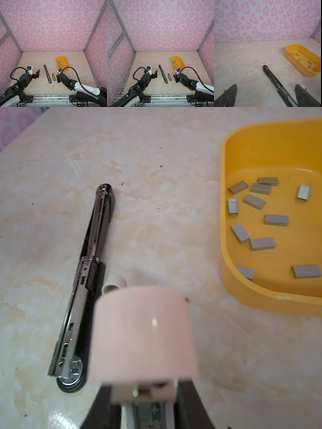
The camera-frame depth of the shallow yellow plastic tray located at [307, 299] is 15.2 cm.
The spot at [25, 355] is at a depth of 21.6 cm.
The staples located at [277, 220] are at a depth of 25.6 cm.
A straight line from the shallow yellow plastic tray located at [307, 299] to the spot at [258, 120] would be 38.6 cm long.
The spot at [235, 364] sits 19.3 cm from the camera.
